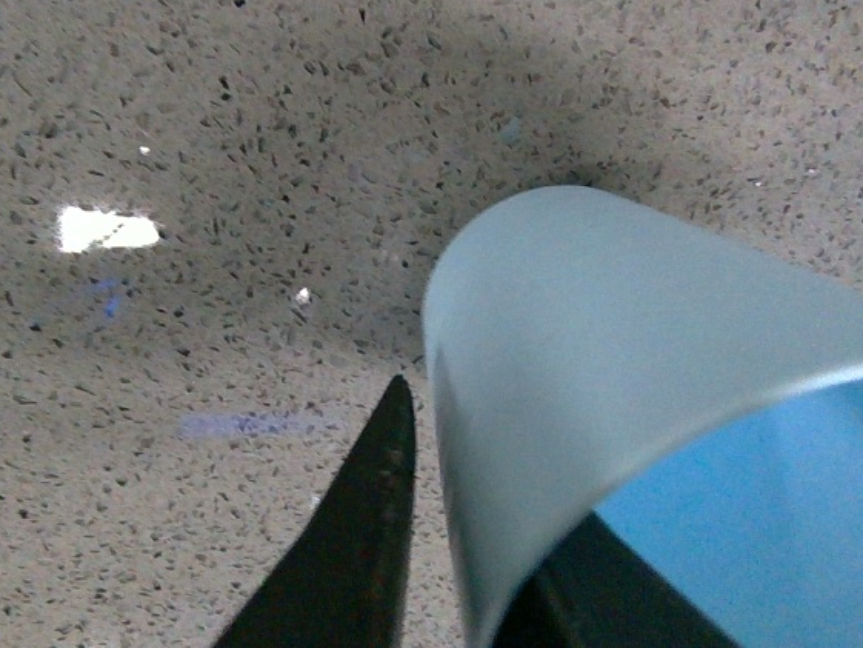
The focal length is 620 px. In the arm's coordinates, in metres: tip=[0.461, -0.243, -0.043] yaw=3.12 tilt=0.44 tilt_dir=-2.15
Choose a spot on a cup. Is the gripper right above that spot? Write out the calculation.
Cup: at (600, 385)
Spot straight below the gripper: (356, 346)
Error right in the image ≈ 0.009 m
Error up in the image ≈ 0.015 m (measured parallel to the ground, though from here the point appears below the landing spot)
Image right, in the arm's axes = (cos(yaw), sin(yaw)) = (cos(3.12), sin(3.12)) = (-1.000, 0.022)
Image up, in the arm's axes = (-sin(yaw), cos(yaw)) = (-0.022, -1.000)
Move = error right · image right + error up · image up = 0.009 · (-1.000, 0.022) + 0.015 · (-0.022, -1.000) = (-0.009, -0.015) m
Goal = tip + move = (0.461, -0.243) + (-0.009, -0.015) = (0.452, -0.258) m
Distance to move = √((-0.009)² + (-0.015)²) = 0.017 m
Lined up (within 0.02 m)? 0.017 < 0.02, so yes
